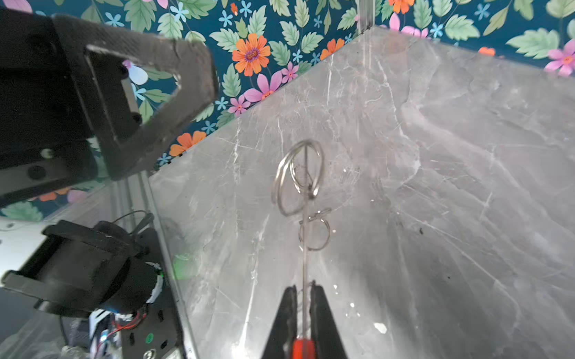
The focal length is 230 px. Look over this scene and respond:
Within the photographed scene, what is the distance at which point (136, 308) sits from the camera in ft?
1.10

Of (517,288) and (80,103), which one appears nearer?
(80,103)

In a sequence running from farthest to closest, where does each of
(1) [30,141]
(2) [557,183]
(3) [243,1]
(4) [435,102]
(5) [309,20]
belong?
(5) [309,20], (3) [243,1], (4) [435,102], (2) [557,183], (1) [30,141]

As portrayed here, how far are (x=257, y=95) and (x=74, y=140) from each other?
0.57m

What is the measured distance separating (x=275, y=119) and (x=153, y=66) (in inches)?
17.58

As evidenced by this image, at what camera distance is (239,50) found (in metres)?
0.56

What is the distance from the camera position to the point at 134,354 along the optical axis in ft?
1.03

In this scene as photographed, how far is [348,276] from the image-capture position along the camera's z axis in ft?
0.98

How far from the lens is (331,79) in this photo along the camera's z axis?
548 mm

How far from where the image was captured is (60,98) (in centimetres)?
10.9

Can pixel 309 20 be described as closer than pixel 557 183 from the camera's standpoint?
No

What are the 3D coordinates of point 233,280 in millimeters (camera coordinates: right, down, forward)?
(-75, 132, 341)

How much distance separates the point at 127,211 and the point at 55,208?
0.651ft

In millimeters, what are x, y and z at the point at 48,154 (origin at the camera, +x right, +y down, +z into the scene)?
(-105, -11, 110)

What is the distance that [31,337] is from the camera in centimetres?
37.8

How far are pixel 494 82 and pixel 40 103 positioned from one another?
0.60 m

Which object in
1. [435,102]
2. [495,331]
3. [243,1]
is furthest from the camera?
[243,1]

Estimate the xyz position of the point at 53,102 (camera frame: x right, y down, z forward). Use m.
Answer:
(-0.102, -0.032, 0.108)

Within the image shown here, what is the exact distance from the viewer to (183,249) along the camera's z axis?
1.300 ft

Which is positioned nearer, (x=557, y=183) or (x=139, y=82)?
(x=557, y=183)

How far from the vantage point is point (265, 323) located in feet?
0.98

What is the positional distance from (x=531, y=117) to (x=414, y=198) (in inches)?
9.45

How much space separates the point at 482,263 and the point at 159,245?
46.2cm
